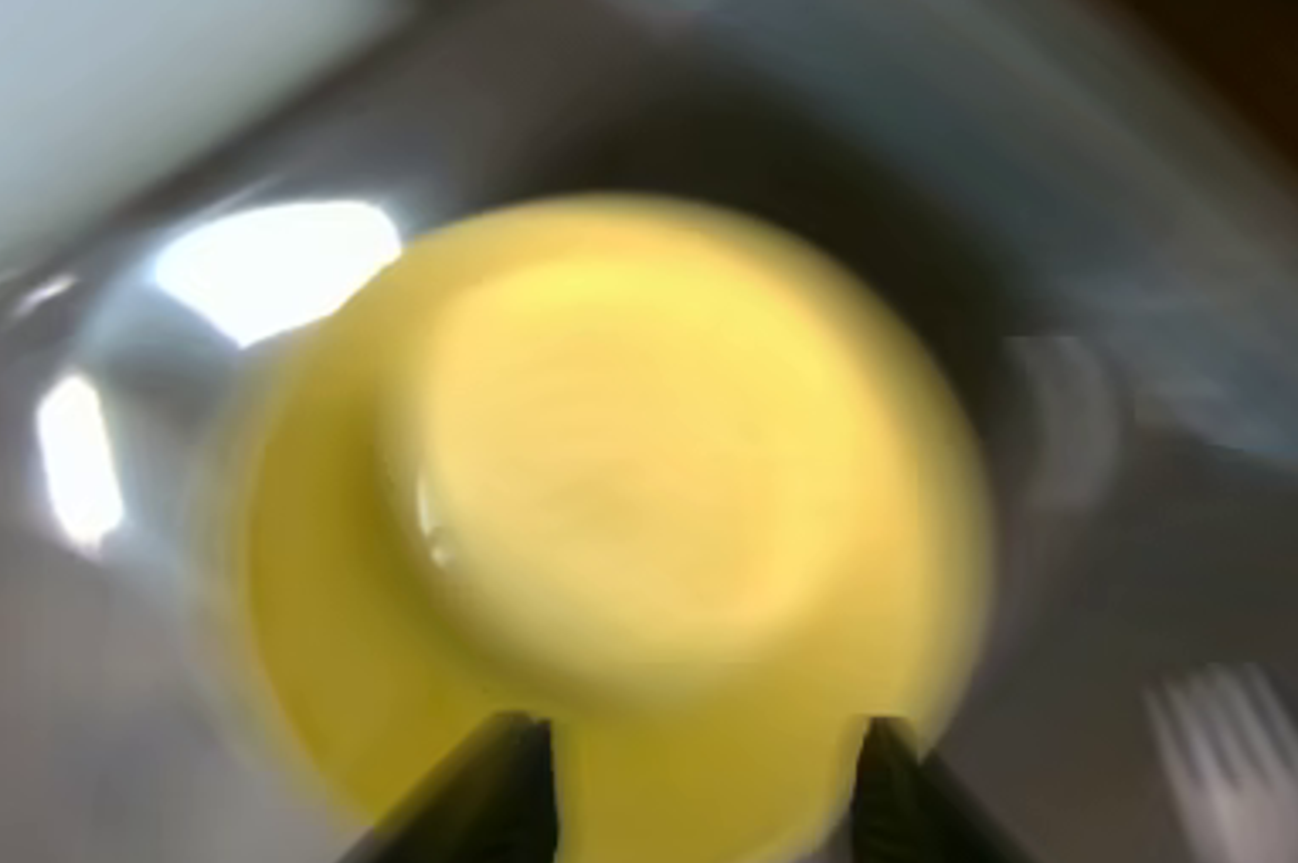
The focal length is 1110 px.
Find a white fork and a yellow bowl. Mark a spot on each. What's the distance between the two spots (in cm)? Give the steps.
White fork: at (1262, 817), depth ~ 25.3 cm
Yellow bowl: at (613, 504), depth ~ 21.3 cm
Offset in the image plane ~ 16.6 cm
Depth offset = 25.3 - 21.3 = 4.0 cm
Straight-line distance = sqrt(offset in the image plane**2 + depth offset**2) = sqrt(16.6**2 + 4.0**2) = 17.1 cm
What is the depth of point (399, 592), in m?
0.208
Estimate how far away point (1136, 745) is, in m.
0.253
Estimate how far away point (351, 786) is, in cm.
19.0
